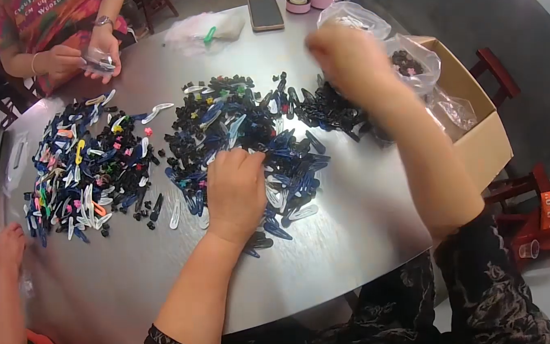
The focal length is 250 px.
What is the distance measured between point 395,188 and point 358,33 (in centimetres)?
28.1

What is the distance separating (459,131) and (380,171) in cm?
46.1

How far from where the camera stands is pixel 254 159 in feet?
1.113

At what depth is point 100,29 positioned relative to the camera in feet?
1.368

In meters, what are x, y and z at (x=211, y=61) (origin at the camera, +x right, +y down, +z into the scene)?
(-0.133, -0.234, 0.481)

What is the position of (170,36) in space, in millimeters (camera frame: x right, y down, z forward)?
(-257, -334, 513)

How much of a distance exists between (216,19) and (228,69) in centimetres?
17.5

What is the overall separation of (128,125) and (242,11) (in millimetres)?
393

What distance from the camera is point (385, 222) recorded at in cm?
42.2

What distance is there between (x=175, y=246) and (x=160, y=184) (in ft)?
0.350

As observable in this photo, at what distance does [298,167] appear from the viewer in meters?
0.385

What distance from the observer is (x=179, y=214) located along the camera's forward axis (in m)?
0.372

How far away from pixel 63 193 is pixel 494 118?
1.087 m

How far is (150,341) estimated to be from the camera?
24.6 centimetres

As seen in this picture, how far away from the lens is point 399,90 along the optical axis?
231 mm

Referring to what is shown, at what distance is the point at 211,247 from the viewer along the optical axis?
0.973 ft

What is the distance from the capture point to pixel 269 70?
0.471m

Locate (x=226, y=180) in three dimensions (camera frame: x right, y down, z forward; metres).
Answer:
(-0.062, 0.011, 0.315)
